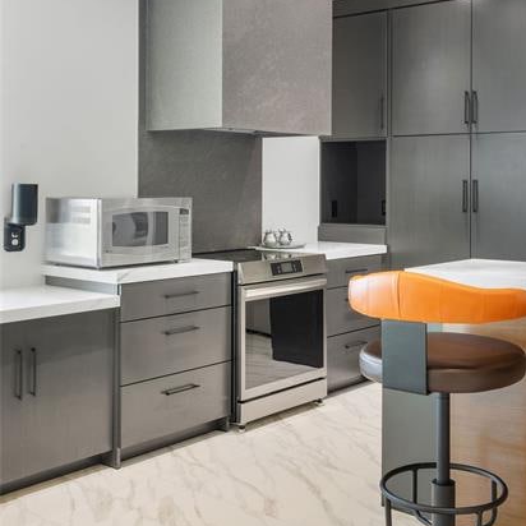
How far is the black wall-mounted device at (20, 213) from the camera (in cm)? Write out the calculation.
Edge pixels: (24, 182), (17, 252)
True size ~ 32.0 cm
Size in pixels = sqrt((24 - 17)**2 + (252 - 182)**2) = 70 px
Focal length ~ 790 px
Depth = focal length * true size / size in pixels = 790 * 32.0 / 70 = 361.1 cm
